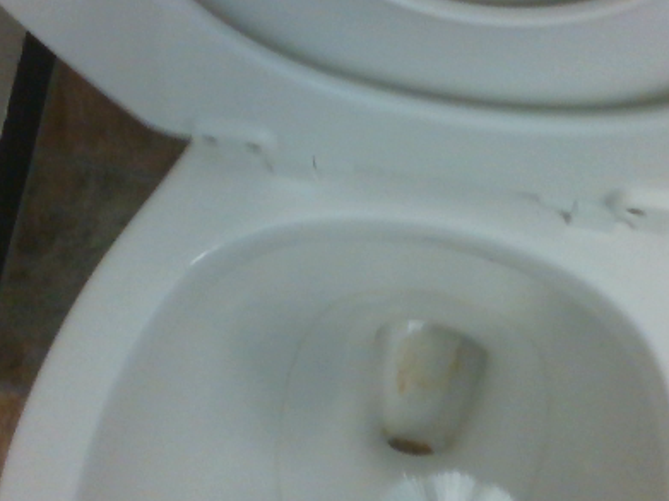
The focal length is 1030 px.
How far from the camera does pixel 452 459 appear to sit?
66.2 cm

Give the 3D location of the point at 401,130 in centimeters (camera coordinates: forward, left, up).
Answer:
(39.2, -2.5, 4.5)

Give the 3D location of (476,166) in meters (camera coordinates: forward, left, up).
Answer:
(0.406, -0.056, 0.033)

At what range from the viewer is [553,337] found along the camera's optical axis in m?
0.55

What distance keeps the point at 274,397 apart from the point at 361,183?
0.632ft

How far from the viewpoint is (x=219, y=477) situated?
0.57m

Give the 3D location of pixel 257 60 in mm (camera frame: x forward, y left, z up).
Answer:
(367, 27, 67)

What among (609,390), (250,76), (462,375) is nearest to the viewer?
(250,76)

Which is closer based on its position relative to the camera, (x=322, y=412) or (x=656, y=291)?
(x=656, y=291)

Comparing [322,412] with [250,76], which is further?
[322,412]

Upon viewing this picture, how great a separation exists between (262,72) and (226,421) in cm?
24.5

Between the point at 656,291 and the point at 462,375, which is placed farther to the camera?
the point at 462,375

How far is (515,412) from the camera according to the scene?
623 millimetres

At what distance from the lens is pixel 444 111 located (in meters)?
0.38

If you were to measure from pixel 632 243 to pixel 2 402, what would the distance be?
1.506 feet

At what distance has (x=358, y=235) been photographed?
0.46 m

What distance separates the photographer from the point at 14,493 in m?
0.44

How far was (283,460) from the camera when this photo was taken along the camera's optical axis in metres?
0.61

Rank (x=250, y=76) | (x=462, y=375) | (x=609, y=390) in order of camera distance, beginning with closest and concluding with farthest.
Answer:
(x=250, y=76), (x=609, y=390), (x=462, y=375)

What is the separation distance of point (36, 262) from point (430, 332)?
0.28 meters

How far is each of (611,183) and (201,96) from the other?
0.526 ft

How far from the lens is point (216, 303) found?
491 millimetres

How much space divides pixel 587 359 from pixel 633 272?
90 millimetres
